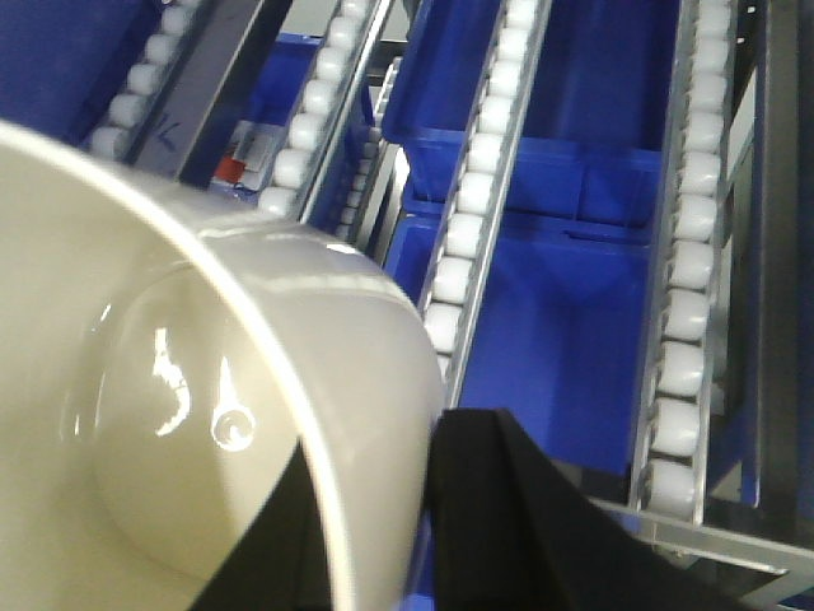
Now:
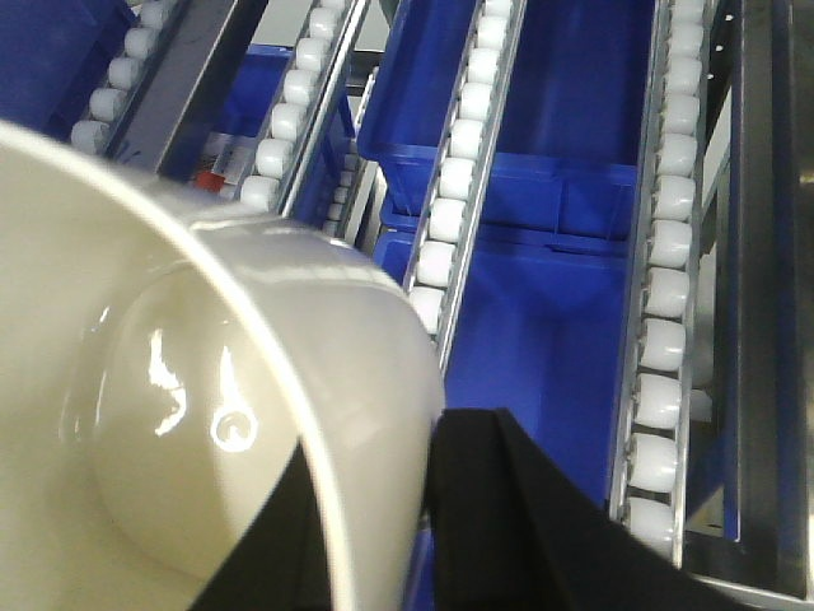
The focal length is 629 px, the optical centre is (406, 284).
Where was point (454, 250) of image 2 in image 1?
[482, 222]
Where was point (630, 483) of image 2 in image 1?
[652, 446]
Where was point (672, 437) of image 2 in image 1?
[695, 402]
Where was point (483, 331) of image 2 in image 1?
[500, 317]
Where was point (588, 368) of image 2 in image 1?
[604, 355]
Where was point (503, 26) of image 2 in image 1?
[532, 5]
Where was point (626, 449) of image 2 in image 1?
[649, 414]
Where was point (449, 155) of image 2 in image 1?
[477, 132]
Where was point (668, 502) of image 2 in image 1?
[690, 464]
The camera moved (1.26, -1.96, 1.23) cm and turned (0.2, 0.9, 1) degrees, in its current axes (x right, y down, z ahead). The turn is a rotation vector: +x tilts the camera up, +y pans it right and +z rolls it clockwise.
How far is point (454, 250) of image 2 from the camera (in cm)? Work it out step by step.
In image 1: (482, 222)
Lens distortion: small
Without the rotation = (482, 222) rotated by (-0.2, -0.9, -1) degrees = (471, 223)
Disparity in y = 223 − 250 = -27 px
Pixels from centre = 223 − 284 = -61 px
Depth = (focal length × move down − pixels from centre × move ahead) / disparity = (629 × (-1.96) − (-61) × 1.23) / (-27) = (-1232.84 − (-75.03)) / (-27) = -1157.81 / (-27) = 42.9 cm
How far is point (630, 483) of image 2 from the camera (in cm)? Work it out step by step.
In image 1: (652, 446)
Lens distortion: small
Without the rotation = (652, 446) rotated by (-0.2, -0.9, -1) degrees = (644, 443)
Disparity in y = 443 − 483 = -40 px
Pixels from centre = 443 − 284 = 159 px
Depth = (focal length × move down − pixels from centre × move ahead) / disparity = (629 × (-1.96) − 159 × 1.23) / (-40) = (-1232.84 − 195.57) / (-40) = -1428.41 / (-40) = 35.7 cm
